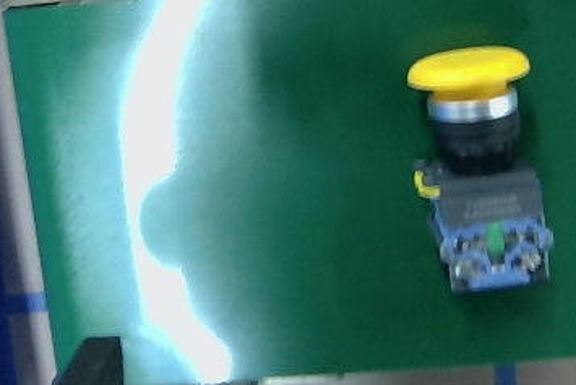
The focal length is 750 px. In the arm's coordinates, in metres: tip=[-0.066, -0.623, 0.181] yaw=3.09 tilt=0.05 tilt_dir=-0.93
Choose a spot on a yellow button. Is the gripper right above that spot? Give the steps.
Yellow button: pixel (464, 73)
Spot straight below the gripper: (347, 213)
Gap right in the image ≈ 0.040 m
Gap up in the image ≈ 0.052 m
Image right, in the arm's axes = (cos(yaw), sin(yaw)) = (cos(3.09), sin(3.09)) = (-0.999, 0.052)
Image up, in the arm's axes = (-sin(yaw), cos(yaw)) = (-0.052, -0.999)
Move = gap right × image right + gap up × image up = 0.040 × (-0.999, 0.052) + 0.052 × (-0.052, -0.999) = (-0.043, -0.050) m
Goal = tip + move = (-0.066, -0.623) + (-0.043, -0.050) = (-0.109, -0.673) m
Length of the move = √((-0.043)² + (-0.050)²) = 0.066 m
Lined up (within 0.02 m)? 0.066 ≥ 0.02, so no
